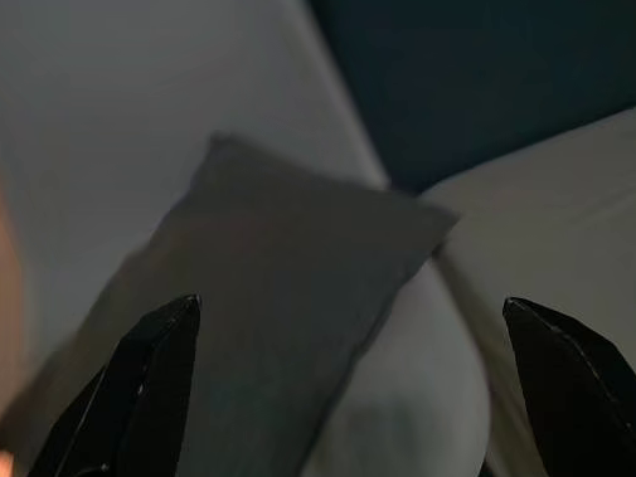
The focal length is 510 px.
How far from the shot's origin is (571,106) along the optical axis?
0.85 m

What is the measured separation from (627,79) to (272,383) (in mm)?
808

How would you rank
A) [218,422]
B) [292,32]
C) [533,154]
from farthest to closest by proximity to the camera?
[533,154], [292,32], [218,422]

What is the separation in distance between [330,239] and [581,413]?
392 mm

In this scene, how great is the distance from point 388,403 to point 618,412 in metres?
0.40

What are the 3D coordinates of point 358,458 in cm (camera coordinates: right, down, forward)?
(3.4, 18.6, 43.0)

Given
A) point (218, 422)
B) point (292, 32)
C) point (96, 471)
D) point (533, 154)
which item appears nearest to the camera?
point (96, 471)

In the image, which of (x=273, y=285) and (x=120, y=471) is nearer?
(x=120, y=471)

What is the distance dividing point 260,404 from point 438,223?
0.836ft

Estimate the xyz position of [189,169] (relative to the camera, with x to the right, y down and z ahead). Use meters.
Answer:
(-0.144, -0.077, 0.578)

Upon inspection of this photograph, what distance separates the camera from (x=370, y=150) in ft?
2.14

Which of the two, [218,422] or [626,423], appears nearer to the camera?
[626,423]

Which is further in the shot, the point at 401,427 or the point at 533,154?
the point at 533,154

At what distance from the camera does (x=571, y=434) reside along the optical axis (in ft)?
0.28

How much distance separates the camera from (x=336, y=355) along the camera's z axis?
0.44m

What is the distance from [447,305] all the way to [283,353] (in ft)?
0.59

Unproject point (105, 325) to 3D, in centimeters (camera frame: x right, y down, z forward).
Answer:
(-18.1, 7.4, 43.4)

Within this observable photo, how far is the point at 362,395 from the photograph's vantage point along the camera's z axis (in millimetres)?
458

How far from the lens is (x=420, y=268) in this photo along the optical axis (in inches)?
20.60

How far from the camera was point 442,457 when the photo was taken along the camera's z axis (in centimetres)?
42.6

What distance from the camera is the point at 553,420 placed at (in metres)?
0.09

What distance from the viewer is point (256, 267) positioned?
44.9 centimetres
